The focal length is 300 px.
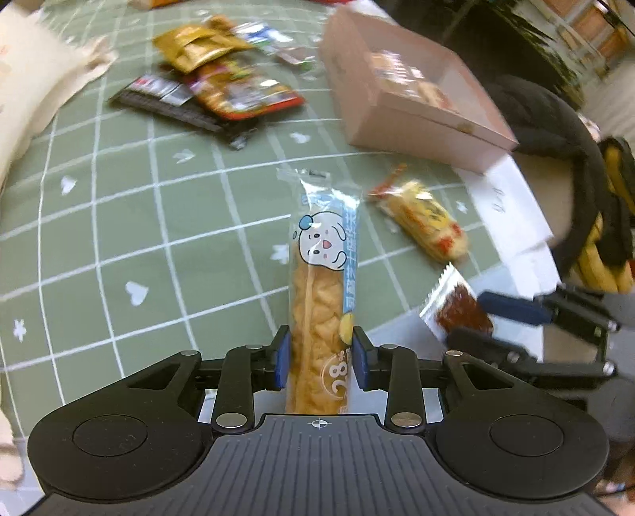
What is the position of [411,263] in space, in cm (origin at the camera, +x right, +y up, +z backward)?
(7.5, -0.1, -23.5)

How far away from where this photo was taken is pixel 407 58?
0.35 meters

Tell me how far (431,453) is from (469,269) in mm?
241

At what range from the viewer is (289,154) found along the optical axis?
23.4cm

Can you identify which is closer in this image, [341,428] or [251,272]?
[341,428]

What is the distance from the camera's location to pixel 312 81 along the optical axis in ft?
0.93

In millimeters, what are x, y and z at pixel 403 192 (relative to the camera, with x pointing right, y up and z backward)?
(68, 56, -229)

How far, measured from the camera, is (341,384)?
0.13 metres

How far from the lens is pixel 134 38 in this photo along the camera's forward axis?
233 mm

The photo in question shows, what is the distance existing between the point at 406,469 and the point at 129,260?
186 mm

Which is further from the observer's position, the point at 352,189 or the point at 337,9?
the point at 337,9

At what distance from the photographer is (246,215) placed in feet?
0.66

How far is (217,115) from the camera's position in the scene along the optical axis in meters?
0.21

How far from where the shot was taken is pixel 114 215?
0.17 m

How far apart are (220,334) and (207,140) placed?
15.1cm

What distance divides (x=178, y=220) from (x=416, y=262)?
0.18m

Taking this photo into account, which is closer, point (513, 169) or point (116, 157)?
point (116, 157)
